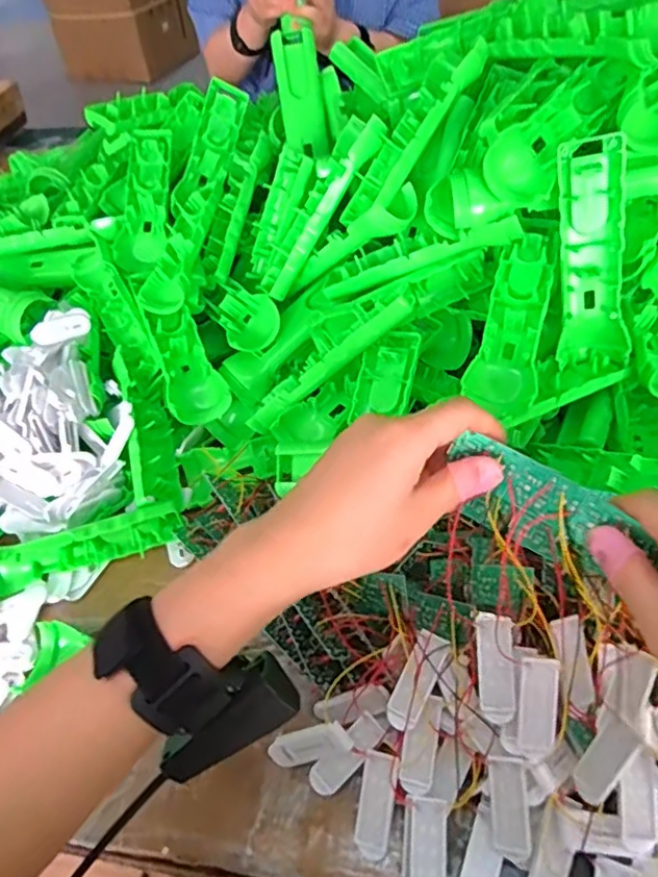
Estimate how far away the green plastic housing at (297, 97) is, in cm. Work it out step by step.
Edges: (290, 15), (311, 156)
Real size ~ 13.8 cm
Size in the image = sqrt((311 - 290)**2 + (156 - 15)**2) = 143 px
Focal length ~ 630 px
Depth = focal length * real size / size in the image = 630 * 13.8 / 143 = 60.8 cm
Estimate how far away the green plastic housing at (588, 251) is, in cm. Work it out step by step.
Edges: (595, 138), (595, 366)
Real size ~ 16.5 cm
Size in the image = 366 - 138 = 228 px
Depth = focal length * real size / size in the image = 630 * 16.5 / 228 = 45.6 cm
